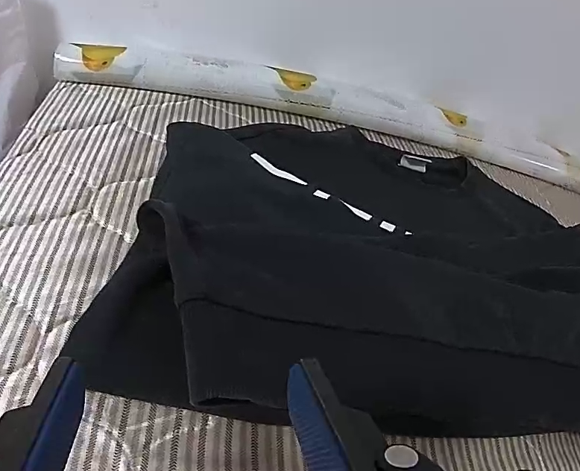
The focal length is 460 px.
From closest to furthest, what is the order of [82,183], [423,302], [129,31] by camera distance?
1. [423,302]
2. [82,183]
3. [129,31]

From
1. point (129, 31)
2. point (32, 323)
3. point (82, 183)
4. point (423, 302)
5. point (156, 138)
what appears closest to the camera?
point (32, 323)

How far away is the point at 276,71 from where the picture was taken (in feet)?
1.84

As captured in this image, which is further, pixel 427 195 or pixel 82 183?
pixel 427 195

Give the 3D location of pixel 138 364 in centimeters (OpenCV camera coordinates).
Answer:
(-8.7, 7.6, 25.1)

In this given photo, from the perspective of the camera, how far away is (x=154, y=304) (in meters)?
0.28

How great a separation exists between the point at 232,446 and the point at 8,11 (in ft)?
1.70

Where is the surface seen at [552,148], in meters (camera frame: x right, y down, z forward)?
(0.454, -0.145, 0.678)

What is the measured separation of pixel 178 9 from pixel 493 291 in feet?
1.56

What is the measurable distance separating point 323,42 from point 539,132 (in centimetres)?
40.9

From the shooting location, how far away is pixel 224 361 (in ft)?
0.77

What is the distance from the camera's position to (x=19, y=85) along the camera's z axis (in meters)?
0.48

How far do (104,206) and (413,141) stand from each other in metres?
0.42

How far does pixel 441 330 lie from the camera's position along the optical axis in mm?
314

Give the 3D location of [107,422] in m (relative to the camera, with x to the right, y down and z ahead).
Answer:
(-0.102, 0.110, 0.236)

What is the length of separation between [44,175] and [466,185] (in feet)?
1.54

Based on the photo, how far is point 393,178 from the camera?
0.50 metres

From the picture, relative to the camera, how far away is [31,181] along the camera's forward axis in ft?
1.19

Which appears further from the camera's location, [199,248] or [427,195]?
[427,195]

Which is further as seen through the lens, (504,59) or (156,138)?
(504,59)

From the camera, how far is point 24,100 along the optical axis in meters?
0.49

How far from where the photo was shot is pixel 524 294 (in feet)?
1.20

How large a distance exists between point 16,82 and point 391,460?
57.9 centimetres
